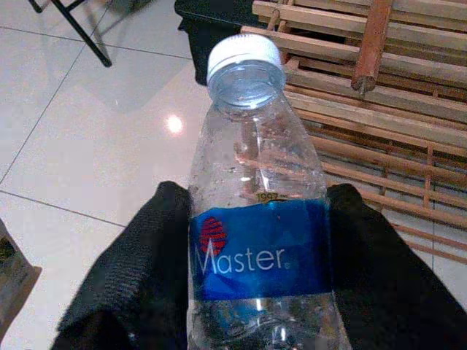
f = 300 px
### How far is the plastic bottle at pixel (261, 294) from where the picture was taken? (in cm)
It's about 7.5 cm away.

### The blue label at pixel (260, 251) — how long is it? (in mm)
Around 38 mm long.

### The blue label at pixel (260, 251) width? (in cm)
About 2.3 cm across.

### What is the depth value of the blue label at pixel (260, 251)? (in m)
It's about 0.076 m away.

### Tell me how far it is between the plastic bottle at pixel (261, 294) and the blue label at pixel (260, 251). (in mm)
Roughly 11 mm in a straight line.

